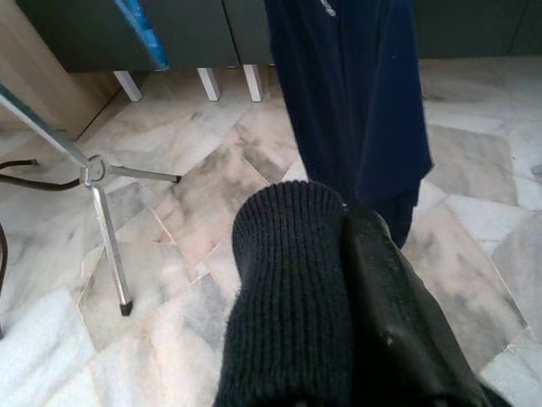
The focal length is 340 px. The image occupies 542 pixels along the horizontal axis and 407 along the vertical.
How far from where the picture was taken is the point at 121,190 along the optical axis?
3.950 feet

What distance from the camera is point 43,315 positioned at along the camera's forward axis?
958 mm

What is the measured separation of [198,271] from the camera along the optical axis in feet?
3.110

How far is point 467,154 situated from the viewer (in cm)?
101.3

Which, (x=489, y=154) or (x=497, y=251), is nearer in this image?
(x=497, y=251)

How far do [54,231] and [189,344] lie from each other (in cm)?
66.5

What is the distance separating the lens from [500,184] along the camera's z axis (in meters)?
0.937

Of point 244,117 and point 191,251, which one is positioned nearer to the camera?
point 191,251

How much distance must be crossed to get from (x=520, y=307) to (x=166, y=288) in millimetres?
849

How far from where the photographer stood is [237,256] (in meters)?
0.077

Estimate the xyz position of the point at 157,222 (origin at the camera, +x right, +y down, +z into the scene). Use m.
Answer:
(-0.360, 0.068, 1.082)

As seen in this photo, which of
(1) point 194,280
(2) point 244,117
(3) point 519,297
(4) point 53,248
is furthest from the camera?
(2) point 244,117

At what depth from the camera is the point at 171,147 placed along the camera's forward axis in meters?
1.295

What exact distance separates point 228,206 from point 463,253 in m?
0.655

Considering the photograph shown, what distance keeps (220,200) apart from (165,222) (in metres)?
0.184

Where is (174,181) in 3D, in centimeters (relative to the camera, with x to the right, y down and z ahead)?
(-32.6, -6.6, 115.1)

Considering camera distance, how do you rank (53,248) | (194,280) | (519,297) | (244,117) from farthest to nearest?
(244,117) → (53,248) → (194,280) → (519,297)

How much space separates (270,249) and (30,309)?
118.2 centimetres

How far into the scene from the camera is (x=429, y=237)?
88.5cm

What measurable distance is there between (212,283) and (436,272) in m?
0.562

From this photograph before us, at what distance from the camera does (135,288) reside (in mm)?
953

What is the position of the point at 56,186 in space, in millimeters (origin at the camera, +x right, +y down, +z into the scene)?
(-651, -45, 1033)

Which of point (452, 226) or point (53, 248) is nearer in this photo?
point (452, 226)
